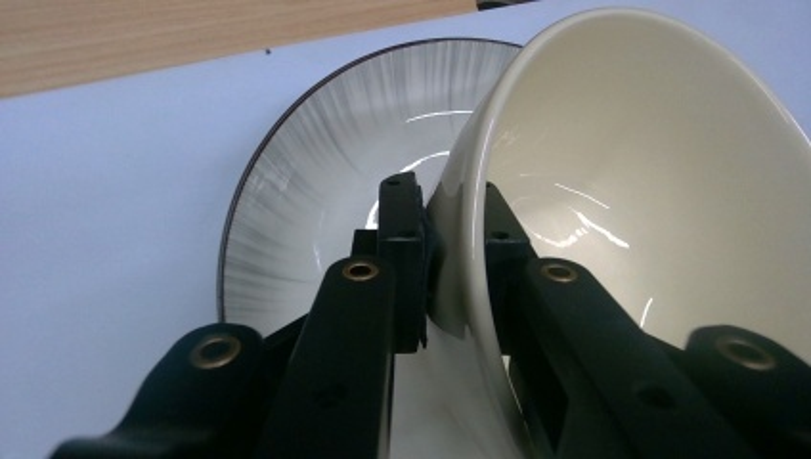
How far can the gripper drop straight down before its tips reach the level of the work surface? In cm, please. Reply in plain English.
I'd estimate 5.1 centimeters.
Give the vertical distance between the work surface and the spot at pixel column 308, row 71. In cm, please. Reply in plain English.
It's 0.0 centimeters up.
